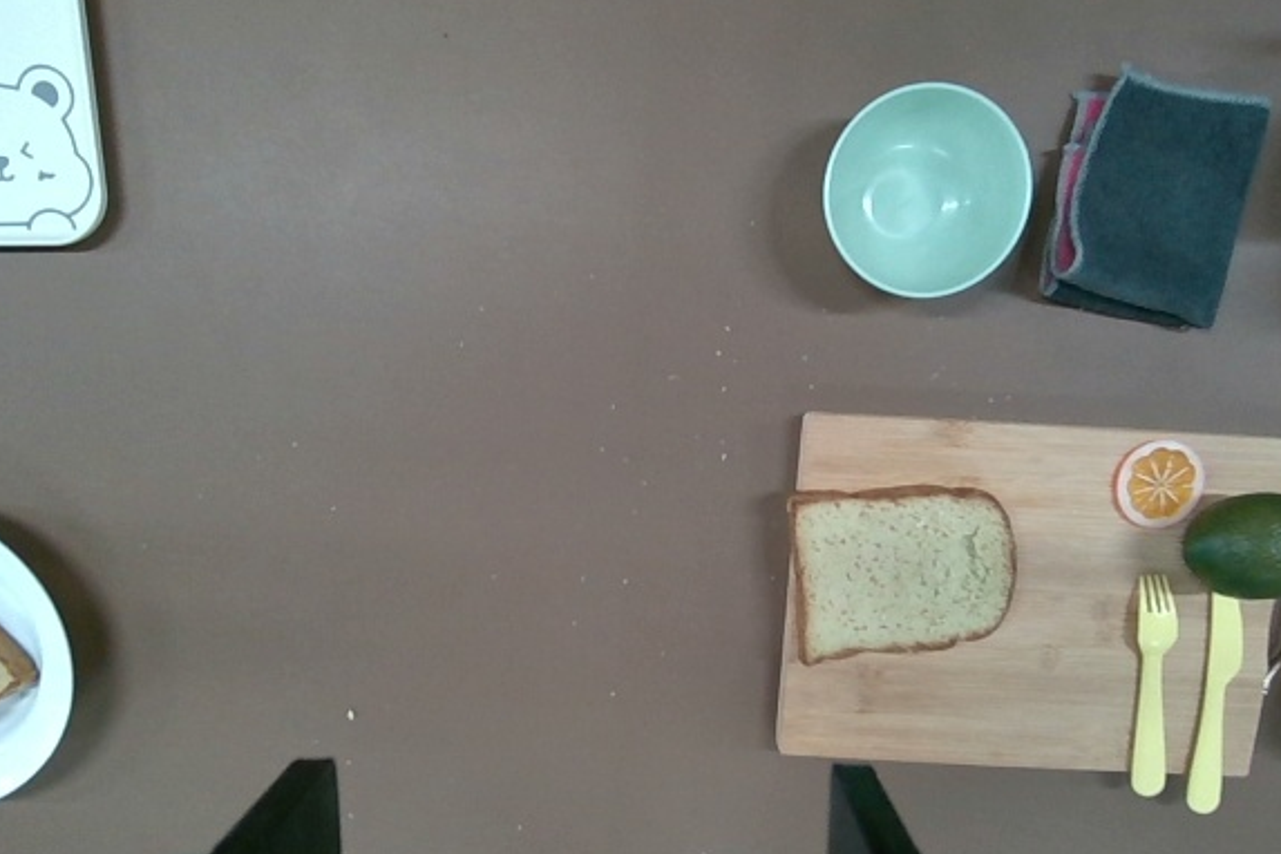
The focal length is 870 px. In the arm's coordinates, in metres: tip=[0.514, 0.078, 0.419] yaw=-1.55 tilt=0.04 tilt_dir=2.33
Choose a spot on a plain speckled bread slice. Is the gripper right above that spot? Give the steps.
Plain speckled bread slice: pixel (904, 568)
Going straight down, the gripper lands at: (647, 471)
Gap right in the image ≈ 0.165 m
Gap up in the image ≈ -0.059 m
Image right, in the arm's axes = (cos(yaw), sin(yaw)) = (cos(-1.55), sin(-1.55)) = (0.021, -1.000)
Image up, in the arm's axes = (-sin(yaw), cos(yaw)) = (1.000, 0.021)
Move = gap right · image right + gap up · image up = 0.165 · (0.021, -1.000) + (-0.059) · (1.000, 0.021) = (-0.056, -0.166) m
New position = tip + move = (0.514, 0.078) + (-0.056, -0.166) = (0.458, -0.088) m
Length of the move = √((-0.056)² + (-0.166)²) = 0.175 m
Lined up (within 0.02 m)? 0.175 ≥ 0.02, so no
